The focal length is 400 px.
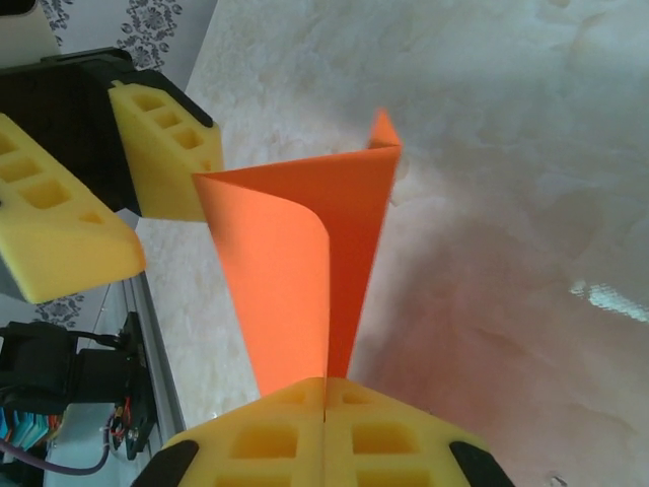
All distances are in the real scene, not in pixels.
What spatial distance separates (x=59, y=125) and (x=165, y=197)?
4.7 centimetres

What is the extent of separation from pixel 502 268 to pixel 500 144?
5.5 centimetres

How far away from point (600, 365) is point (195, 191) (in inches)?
5.56

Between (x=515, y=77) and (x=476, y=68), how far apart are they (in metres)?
0.024

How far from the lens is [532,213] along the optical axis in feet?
0.506

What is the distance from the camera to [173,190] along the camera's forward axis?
0.138 meters

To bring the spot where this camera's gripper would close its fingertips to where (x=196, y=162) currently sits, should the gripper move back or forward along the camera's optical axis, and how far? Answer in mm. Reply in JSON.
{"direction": "forward", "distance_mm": 35}

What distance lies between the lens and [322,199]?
109 mm

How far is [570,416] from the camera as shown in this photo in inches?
5.10

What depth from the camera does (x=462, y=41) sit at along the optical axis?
200 millimetres

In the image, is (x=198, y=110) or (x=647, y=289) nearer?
(x=647, y=289)

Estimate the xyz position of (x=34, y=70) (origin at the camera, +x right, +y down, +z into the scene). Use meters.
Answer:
(-0.097, -0.059, 0.132)

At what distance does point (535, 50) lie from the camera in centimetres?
16.8

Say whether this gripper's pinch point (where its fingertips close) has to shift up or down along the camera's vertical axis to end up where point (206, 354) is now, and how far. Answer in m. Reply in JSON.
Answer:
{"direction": "down", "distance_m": 0.058}

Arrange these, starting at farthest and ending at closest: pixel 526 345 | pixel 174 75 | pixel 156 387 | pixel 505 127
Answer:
pixel 174 75, pixel 156 387, pixel 505 127, pixel 526 345

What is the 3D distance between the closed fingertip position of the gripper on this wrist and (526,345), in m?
0.090

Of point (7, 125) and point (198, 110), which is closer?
point (7, 125)

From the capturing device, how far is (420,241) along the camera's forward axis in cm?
19.4

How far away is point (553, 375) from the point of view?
0.136m

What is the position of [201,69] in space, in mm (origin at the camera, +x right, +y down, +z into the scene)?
(-177, -255, 567)

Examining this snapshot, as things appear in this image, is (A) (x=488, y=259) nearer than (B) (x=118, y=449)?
Yes

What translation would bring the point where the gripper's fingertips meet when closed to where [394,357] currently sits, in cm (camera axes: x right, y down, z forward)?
(3.3, 1.7, 9.7)

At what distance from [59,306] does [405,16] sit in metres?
0.738

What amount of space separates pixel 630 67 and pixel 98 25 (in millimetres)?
661

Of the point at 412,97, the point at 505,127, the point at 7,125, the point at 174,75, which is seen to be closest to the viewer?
the point at 7,125

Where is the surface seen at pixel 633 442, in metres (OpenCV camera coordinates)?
(0.091, 0.057, 0.116)

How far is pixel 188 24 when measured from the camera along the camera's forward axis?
608 millimetres
